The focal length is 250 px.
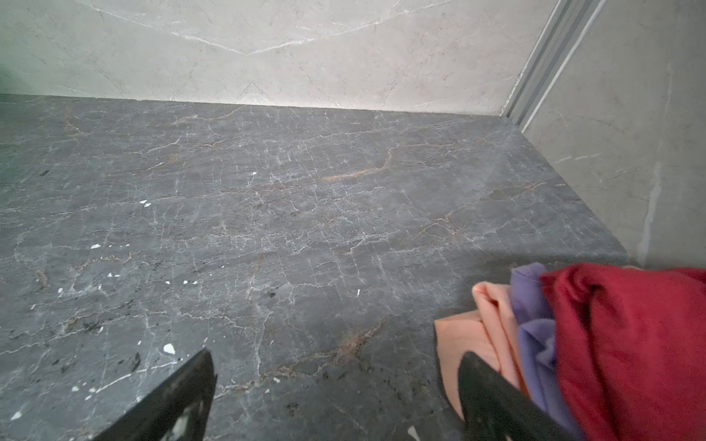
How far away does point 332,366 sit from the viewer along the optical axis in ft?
0.534

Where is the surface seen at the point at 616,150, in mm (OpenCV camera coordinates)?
(337, -80, 298)

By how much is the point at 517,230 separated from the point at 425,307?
135 millimetres

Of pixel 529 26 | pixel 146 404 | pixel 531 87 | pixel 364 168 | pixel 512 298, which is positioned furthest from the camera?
pixel 531 87

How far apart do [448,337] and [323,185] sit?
18.1cm

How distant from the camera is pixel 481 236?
0.784 ft

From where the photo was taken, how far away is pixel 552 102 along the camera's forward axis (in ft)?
1.240

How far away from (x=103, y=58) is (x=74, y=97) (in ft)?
0.241

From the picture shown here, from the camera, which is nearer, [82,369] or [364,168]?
[82,369]

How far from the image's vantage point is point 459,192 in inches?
10.96

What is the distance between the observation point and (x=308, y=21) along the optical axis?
0.347m

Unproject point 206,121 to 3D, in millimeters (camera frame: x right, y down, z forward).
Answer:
(-185, -132, 350)

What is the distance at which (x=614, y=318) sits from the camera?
0.101 meters

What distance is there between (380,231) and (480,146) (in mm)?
216

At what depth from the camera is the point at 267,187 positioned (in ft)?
0.884

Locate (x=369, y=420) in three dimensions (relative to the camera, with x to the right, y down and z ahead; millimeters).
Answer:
(19, 110, 146)

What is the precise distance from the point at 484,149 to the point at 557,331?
282 mm

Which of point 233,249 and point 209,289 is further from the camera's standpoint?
point 233,249

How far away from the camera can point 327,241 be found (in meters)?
0.227

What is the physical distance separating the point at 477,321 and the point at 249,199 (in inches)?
8.72

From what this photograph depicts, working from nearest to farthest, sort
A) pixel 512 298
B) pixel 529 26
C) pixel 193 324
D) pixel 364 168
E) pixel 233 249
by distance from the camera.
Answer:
pixel 512 298 < pixel 193 324 < pixel 233 249 < pixel 364 168 < pixel 529 26

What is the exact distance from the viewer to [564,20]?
1.106ft

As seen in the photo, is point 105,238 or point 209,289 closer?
point 209,289
